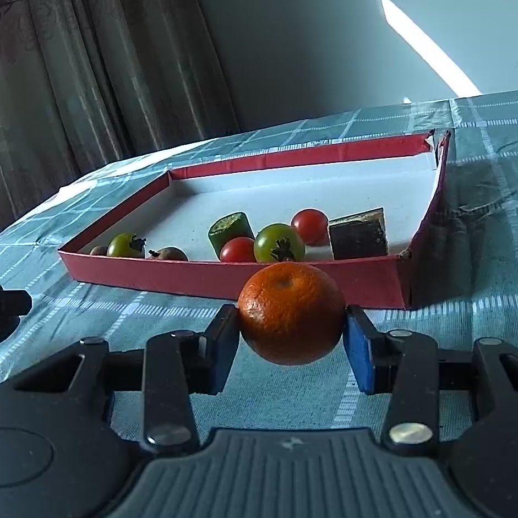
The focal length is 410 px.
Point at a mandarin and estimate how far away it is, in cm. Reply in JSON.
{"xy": [290, 306], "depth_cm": 11.7}
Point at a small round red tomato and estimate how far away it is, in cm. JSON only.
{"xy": [311, 224], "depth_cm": 29.2}
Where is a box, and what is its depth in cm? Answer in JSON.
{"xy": [397, 175], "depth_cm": 36.5}
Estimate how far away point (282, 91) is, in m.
1.331
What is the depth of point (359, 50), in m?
1.116
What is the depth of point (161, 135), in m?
1.187
